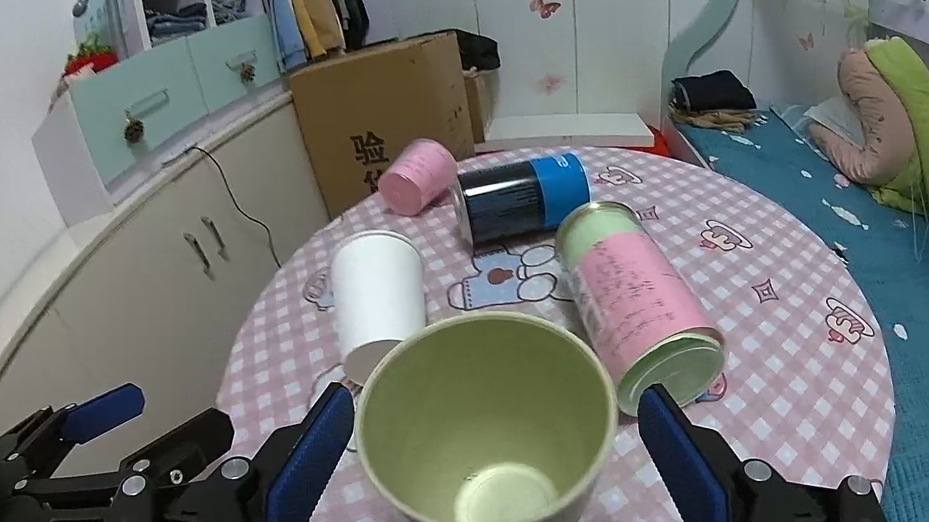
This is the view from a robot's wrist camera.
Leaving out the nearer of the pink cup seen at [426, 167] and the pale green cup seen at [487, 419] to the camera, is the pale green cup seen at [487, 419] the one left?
No
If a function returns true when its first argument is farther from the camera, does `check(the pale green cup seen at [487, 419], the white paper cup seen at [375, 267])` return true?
No
